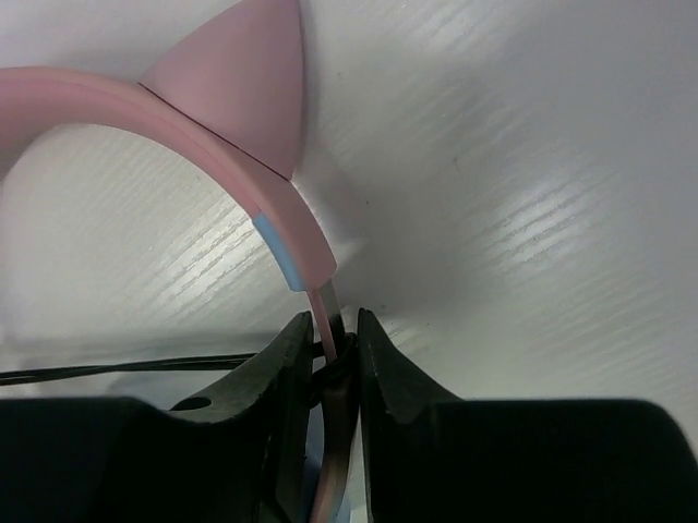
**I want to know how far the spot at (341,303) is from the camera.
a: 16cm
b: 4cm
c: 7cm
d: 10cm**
a

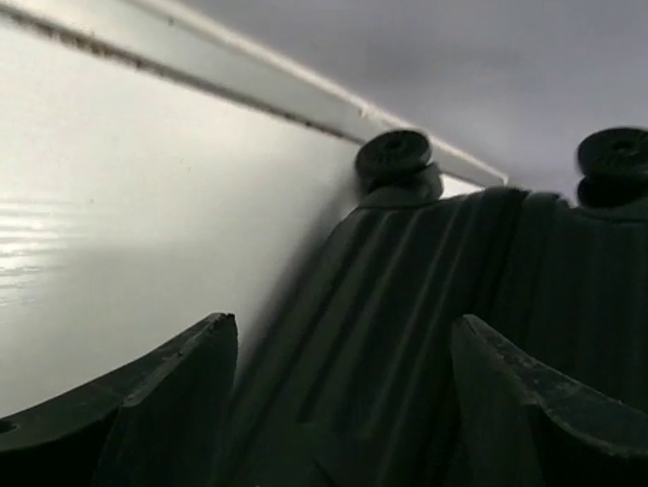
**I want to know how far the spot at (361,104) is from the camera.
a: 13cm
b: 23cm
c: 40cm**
c

